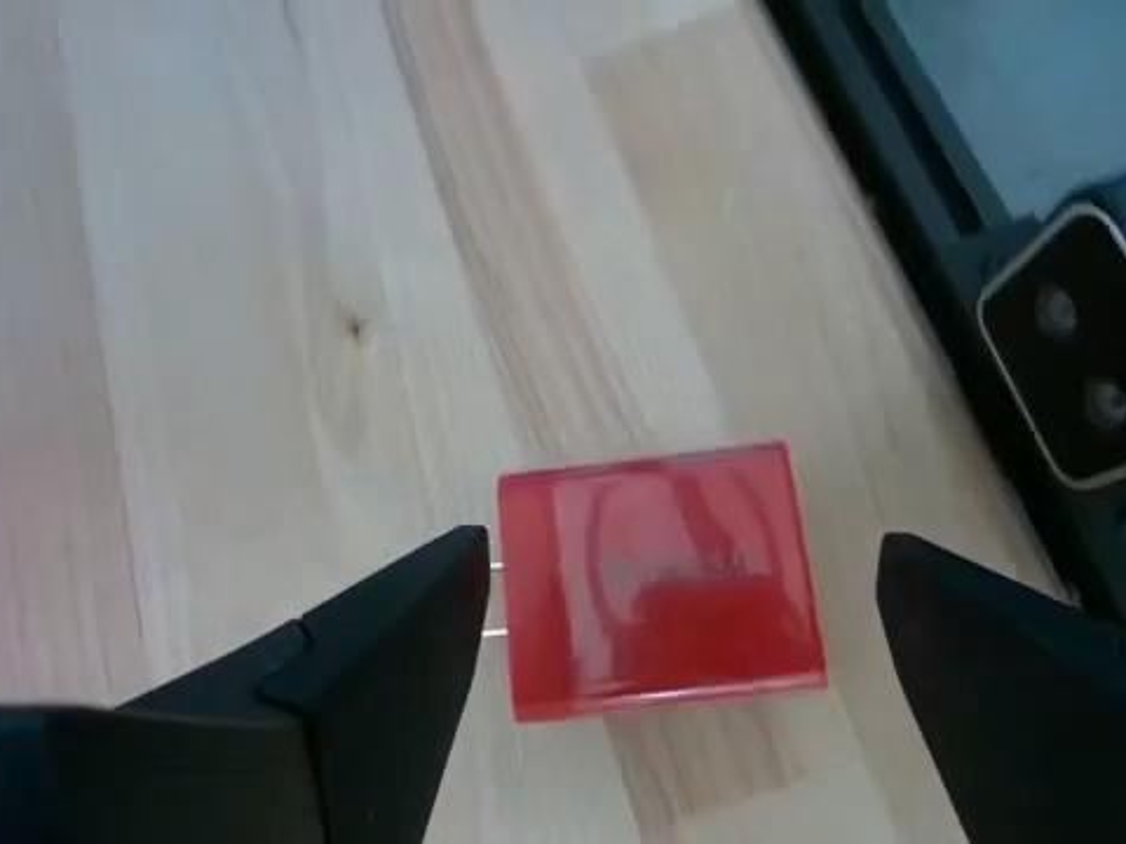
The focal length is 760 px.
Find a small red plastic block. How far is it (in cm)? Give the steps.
Position in the image: (660, 577)
Edges: (503, 600), (809, 564)
Apparent size = sqrt((809 - 503)^2 + (600 - 564)^2) = 308 px
Real size: about 5.6 cm
Distance = focal length * real size / apparent size = 760 * 5.6 / 308 = 13.8 cm
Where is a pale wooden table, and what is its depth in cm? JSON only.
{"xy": [205, 280], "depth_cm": 19.8}
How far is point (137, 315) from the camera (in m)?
0.197
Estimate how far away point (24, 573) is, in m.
0.180
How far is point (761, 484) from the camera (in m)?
0.141
